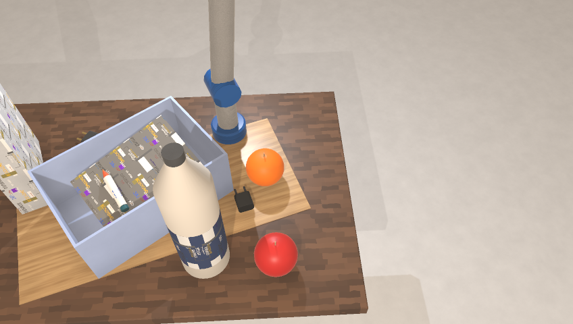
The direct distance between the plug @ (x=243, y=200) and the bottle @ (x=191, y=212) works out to 254 mm.
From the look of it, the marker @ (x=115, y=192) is 848 mm from the camera.
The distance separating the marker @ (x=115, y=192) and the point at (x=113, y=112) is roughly 315 mm.
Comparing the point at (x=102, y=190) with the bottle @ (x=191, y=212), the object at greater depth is the point at (x=102, y=190).
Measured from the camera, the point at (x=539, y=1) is 2438 mm away.
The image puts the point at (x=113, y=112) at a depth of 1095 mm.
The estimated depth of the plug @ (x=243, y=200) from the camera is 913 mm.
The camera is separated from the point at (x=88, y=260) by 787 mm.
